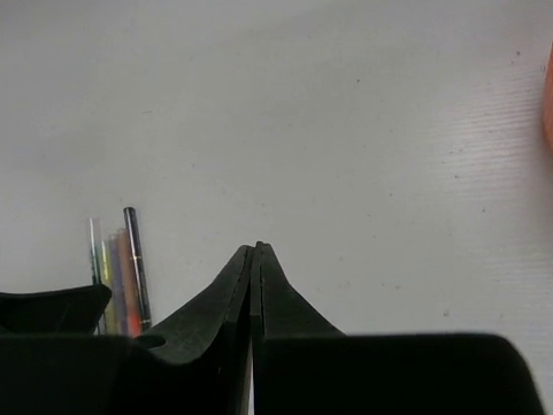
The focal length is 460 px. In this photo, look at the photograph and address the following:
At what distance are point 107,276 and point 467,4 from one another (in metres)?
0.374

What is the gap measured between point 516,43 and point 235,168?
0.738 ft

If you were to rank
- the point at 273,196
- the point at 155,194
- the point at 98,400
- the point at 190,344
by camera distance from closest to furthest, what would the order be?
the point at 98,400, the point at 190,344, the point at 273,196, the point at 155,194

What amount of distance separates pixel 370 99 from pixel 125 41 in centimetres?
27.1

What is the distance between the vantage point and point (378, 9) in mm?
341

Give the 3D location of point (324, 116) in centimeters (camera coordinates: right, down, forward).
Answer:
(3.7, -7.0, 35.1)

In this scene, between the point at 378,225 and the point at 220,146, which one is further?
the point at 220,146

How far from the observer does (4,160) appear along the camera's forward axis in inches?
20.71

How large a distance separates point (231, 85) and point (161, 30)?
109 millimetres

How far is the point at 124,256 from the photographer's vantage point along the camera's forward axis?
0.418 metres

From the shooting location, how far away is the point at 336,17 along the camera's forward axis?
0.356 m

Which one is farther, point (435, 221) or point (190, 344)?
point (435, 221)

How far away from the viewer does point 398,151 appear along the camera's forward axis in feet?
1.061

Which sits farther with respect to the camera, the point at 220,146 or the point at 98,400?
the point at 220,146

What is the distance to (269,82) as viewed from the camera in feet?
1.237

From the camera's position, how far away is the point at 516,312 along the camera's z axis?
28.1cm

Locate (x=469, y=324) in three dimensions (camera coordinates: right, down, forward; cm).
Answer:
(12.3, 7.5, 29.2)

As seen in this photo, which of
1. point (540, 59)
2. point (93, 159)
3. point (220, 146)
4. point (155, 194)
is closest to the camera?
point (540, 59)

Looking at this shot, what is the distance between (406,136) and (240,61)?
0.528 ft

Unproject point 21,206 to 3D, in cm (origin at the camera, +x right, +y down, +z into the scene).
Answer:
(-28.5, -0.1, 50.1)

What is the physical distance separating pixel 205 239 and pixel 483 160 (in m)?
0.224

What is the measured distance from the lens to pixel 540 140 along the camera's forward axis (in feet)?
0.934

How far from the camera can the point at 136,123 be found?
0.438 m
